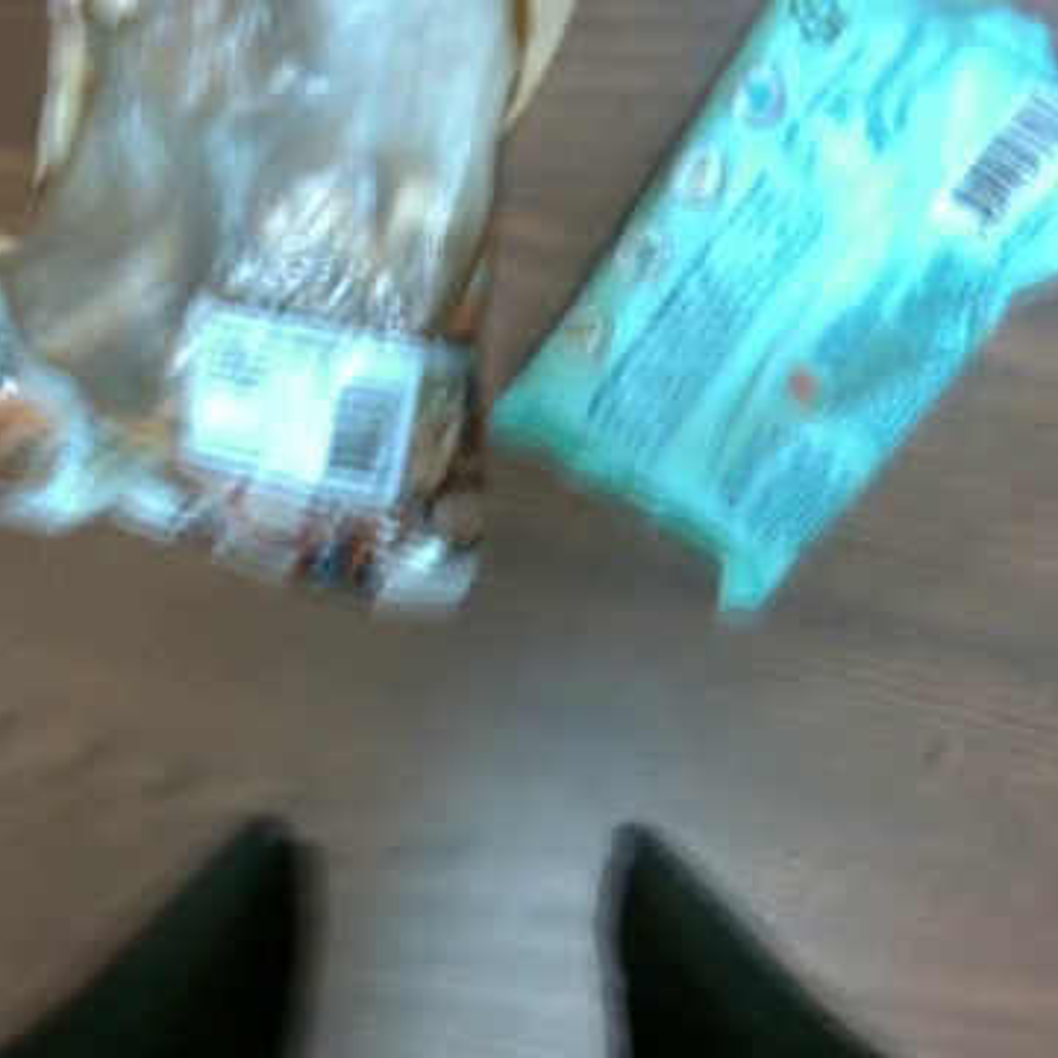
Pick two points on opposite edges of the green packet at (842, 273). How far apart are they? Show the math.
True size ≈ 7.1 cm
Opposite edges: (678, 148), (961, 364)
Size in the image = sqrt((961 - 678)^2 + (364 - 148)^2) = 356 px
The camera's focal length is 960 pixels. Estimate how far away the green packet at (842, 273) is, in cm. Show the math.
Depth = focal length * true size / size in the image = 960 * 7.1 / 356 = 19.1 cm
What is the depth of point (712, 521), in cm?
20.0
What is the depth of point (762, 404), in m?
0.195
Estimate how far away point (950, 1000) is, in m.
0.245
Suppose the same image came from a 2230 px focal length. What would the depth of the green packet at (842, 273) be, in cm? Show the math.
Depth = focal length * true size / size in the image = 2230 * 7.1 / 356 = 44.5 cm
